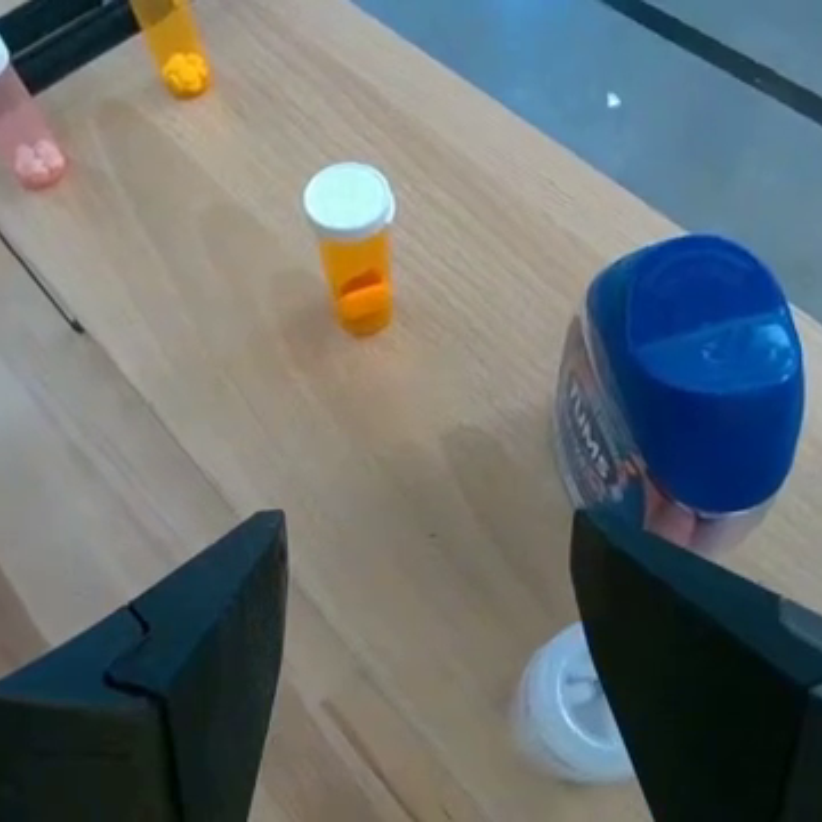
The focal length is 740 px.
**Question:** Would cropping away the left half of the photo leave the blue bottle at <679, 409> in it? Format: JSON
**Answer:** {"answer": "yes"}

**Question:** Sliding the camera sideways to centre the blue bottle at <679, 409>, which way should it move, left or right? Format: JSON
**Answer:** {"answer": "right"}

